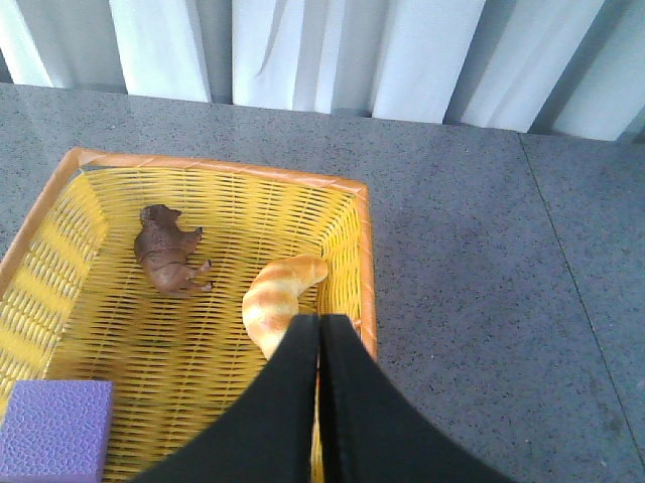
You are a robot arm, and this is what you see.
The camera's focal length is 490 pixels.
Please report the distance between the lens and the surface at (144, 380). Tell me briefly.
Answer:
It's about 40.6 cm away.
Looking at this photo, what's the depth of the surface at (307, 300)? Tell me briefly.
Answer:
I'd say 46.8 cm.
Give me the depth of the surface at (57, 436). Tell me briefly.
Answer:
I'd estimate 31.7 cm.
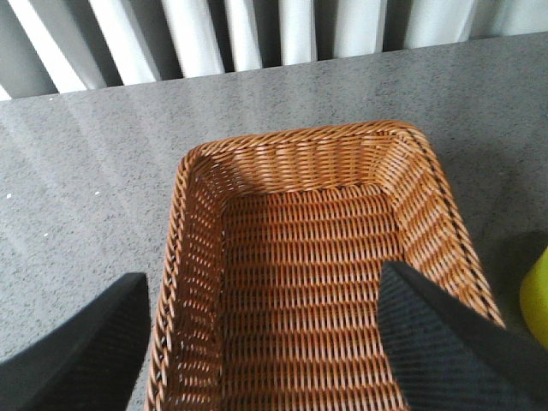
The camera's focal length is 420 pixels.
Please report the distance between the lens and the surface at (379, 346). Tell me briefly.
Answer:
It's about 34.1 cm away.
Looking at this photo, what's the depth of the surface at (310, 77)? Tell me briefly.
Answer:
I'd say 59.4 cm.
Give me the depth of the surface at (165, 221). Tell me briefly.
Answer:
I'd estimate 45.4 cm.
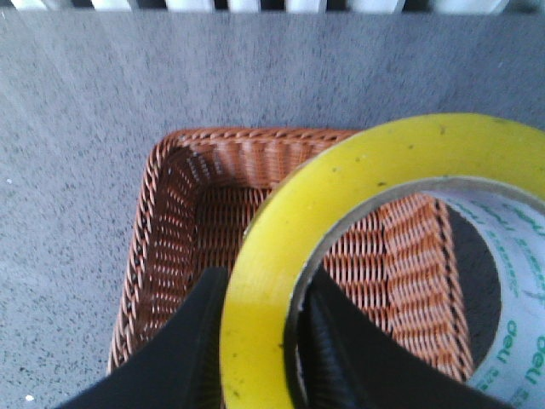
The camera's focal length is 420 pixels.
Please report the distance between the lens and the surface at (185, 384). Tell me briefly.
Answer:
It's about 6.2 cm away.
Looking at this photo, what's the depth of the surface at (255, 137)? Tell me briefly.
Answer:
I'd say 36.3 cm.
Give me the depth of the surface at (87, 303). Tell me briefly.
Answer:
I'd estimate 36.9 cm.
